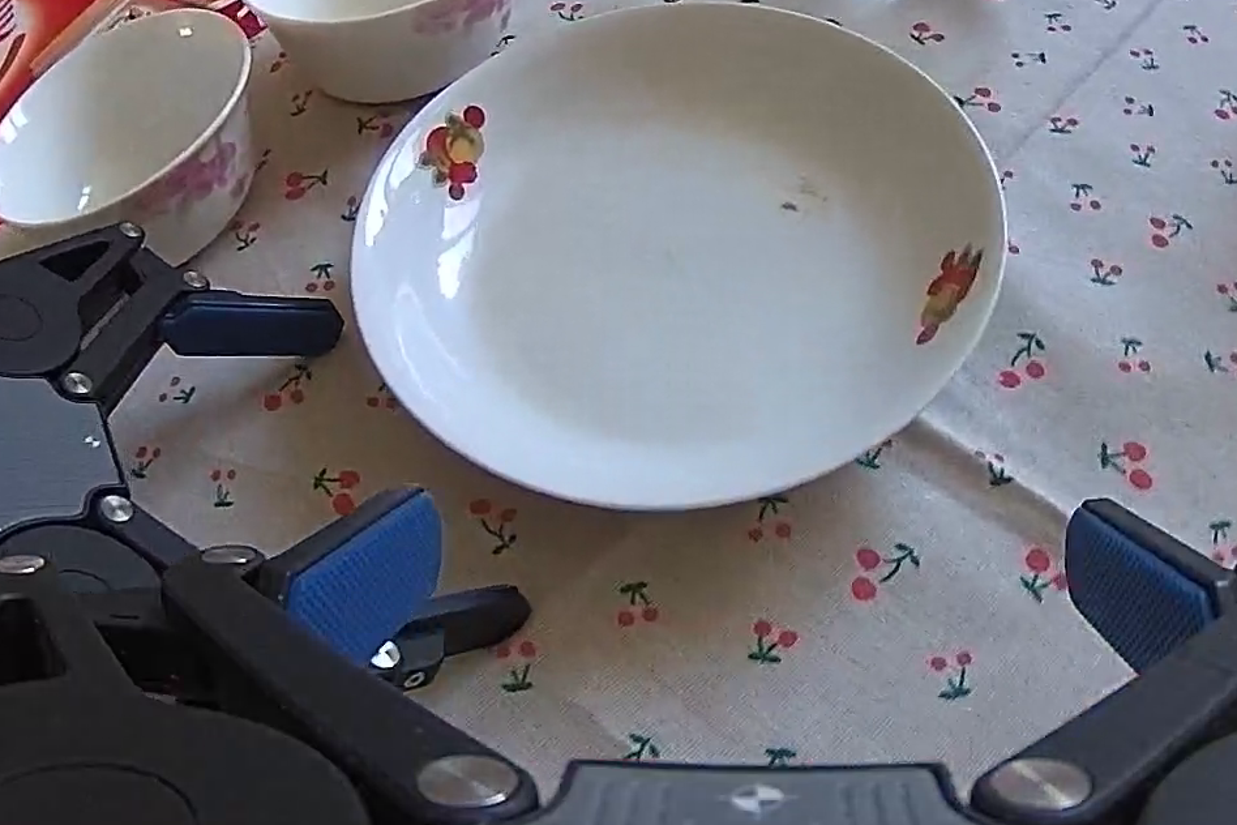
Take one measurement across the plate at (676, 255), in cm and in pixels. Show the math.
True size: about 17.6 cm
Edges: (356, 311), (1002, 203)
Apparent size = sqrt((1002 - 356)^2 + (311 - 203)^2) = 655 px
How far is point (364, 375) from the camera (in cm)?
26.7
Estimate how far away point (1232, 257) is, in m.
0.291
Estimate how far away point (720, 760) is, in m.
0.200
